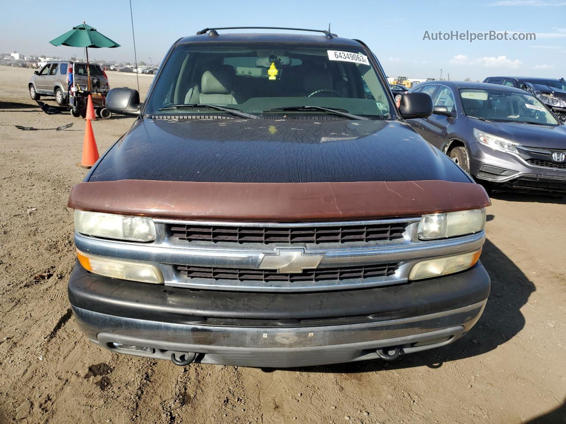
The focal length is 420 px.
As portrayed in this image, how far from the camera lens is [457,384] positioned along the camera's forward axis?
93.6 inches

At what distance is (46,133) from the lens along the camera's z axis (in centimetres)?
1057

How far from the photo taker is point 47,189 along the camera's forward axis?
5.67 metres

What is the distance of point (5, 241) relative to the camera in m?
3.93

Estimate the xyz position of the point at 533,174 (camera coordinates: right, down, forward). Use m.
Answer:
(3.39, -0.51, 5.62)

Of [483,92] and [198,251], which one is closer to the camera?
[198,251]

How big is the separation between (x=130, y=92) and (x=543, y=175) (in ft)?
17.5

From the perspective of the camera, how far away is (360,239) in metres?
1.80

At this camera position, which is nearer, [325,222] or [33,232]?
[325,222]

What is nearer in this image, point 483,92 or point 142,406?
point 142,406

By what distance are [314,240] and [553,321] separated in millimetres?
2392

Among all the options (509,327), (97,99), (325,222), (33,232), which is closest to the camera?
(325,222)

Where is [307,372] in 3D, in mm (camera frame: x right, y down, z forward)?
(143, 939, 2418)

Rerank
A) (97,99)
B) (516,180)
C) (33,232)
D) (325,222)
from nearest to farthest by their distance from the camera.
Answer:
(325,222), (33,232), (516,180), (97,99)

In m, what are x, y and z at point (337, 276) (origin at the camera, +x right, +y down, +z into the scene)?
(0.24, 0.28, 1.83)

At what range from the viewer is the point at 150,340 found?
1.80 m

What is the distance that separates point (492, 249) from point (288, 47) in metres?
2.90

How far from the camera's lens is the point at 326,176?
1.85m

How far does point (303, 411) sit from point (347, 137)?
1.53m

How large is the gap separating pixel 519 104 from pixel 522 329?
512 centimetres

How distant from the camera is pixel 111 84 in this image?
31.3 m

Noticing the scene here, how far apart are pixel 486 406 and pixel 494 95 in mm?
6030

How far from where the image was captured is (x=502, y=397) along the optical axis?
2289 mm
